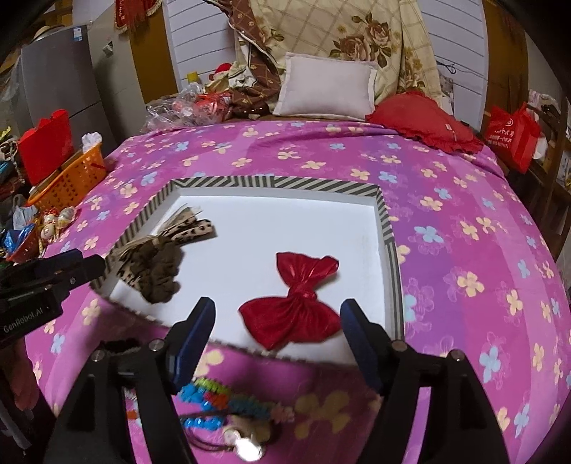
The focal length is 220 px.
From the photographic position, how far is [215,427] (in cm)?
12.0

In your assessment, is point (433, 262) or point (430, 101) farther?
point (430, 101)

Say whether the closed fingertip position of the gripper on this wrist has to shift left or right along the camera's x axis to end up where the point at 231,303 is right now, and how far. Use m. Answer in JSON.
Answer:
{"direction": "left", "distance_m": 0.045}

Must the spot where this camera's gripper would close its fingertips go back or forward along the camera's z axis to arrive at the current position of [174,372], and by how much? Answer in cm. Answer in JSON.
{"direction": "back", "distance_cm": 6.5}

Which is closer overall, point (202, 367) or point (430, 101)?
point (202, 367)

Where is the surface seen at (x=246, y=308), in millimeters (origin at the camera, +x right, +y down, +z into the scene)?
(-24, 53, 174)

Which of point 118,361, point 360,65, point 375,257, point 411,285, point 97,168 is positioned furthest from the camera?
point 360,65

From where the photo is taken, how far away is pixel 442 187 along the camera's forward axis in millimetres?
315

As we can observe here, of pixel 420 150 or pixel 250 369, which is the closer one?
pixel 250 369

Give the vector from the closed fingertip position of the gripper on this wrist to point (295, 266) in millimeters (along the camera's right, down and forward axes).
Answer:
(18, -14, 81)

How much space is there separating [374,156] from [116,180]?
674 millimetres

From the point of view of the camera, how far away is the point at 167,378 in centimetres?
6.1

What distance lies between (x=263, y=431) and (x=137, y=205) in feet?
1.384

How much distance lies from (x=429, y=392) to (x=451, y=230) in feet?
0.742

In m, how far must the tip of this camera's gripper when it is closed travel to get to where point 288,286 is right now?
0.078

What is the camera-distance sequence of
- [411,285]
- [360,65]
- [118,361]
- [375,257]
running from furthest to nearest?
1. [360,65]
2. [375,257]
3. [411,285]
4. [118,361]

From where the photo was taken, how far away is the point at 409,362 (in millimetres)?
60

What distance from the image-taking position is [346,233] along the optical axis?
255mm

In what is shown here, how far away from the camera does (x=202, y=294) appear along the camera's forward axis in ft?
0.710

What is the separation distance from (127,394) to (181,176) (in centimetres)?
40.3

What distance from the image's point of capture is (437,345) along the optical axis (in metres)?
0.147

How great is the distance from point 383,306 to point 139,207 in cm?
42.7

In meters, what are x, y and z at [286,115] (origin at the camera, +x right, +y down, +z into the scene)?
(0.043, -0.523, 0.775)

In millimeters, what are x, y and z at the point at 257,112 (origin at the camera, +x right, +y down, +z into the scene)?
(-76, -557, 802)

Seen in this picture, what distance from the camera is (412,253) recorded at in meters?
0.225

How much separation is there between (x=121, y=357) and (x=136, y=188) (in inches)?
18.09

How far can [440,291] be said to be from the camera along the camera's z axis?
0.184m
